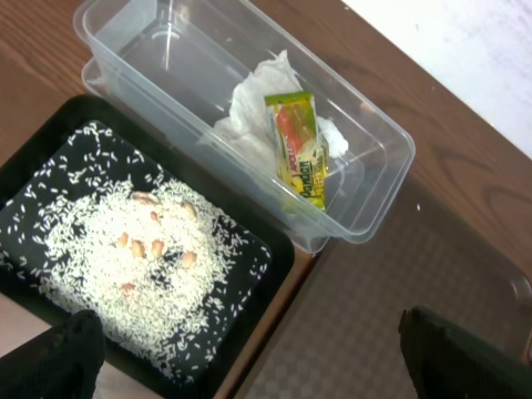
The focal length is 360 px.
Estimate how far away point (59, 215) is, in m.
0.351
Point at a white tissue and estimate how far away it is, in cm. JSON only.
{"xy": [243, 129], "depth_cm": 40.5}
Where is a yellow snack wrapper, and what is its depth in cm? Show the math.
Location: (303, 149)
Edges: (276, 156), (327, 147)
Apparent size = √((327 − 276)² + (156 − 147)²) = 52 px
True size ≈ 5.5 cm
Distance = focal length × true size ÷ apparent size = 360 × 5.5 ÷ 52 = 38.1 cm
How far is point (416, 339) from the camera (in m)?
0.089
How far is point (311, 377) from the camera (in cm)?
39.0
